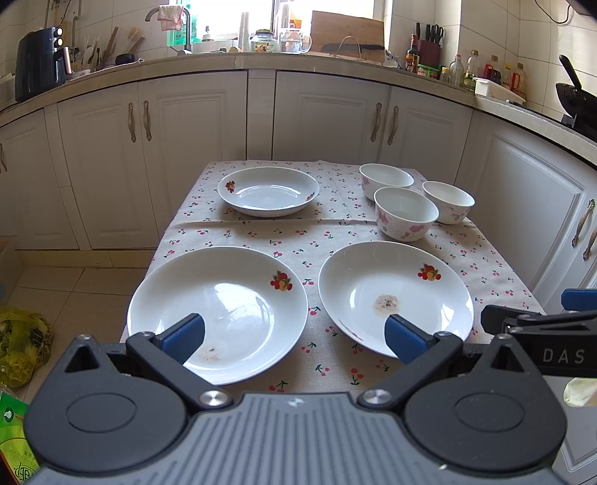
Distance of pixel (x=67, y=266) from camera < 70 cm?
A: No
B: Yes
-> A
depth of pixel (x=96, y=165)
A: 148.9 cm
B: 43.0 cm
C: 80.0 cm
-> C
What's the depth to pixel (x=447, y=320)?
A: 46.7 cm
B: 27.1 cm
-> B
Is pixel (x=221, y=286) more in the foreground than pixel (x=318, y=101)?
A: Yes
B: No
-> A
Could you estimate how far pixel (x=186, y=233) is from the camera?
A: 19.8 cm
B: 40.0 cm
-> B
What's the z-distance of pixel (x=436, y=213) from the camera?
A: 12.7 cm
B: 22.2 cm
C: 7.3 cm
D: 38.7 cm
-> D
